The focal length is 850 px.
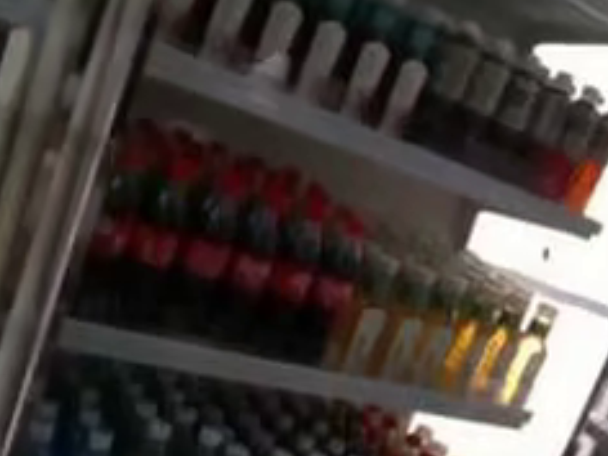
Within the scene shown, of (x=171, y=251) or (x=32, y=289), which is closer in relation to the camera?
(x=32, y=289)

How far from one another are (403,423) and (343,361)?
41.4 centimetres

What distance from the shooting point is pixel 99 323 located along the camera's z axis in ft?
3.553

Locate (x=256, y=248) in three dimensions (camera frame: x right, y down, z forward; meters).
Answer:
(-0.067, 0.031, 1.176)

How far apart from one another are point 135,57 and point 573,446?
0.995 m

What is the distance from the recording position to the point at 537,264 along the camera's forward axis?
1.641m

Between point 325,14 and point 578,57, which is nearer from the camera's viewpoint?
point 325,14

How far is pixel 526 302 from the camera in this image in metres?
1.451

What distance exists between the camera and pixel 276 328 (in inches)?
48.38

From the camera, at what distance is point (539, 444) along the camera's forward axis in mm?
2008

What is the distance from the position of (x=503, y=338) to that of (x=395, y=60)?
1.665 feet

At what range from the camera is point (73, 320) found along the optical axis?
1050mm

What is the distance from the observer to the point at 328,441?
1.426 m

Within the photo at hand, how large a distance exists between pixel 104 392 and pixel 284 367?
0.928ft

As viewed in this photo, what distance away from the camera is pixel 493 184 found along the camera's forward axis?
1352mm

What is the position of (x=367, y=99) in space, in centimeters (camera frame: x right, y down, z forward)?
(8.8, -18.0, 123.4)

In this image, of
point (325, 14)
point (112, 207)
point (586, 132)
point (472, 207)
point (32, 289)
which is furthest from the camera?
point (472, 207)

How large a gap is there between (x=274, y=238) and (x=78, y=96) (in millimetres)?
383

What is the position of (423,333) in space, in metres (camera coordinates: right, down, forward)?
(0.190, 0.171, 1.357)

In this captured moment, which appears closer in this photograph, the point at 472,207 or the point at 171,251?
the point at 171,251

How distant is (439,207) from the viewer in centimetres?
176.3

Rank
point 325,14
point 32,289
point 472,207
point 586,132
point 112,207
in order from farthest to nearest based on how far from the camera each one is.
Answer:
point 472,207 > point 586,132 > point 325,14 > point 112,207 > point 32,289

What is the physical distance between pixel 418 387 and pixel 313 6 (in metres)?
0.616
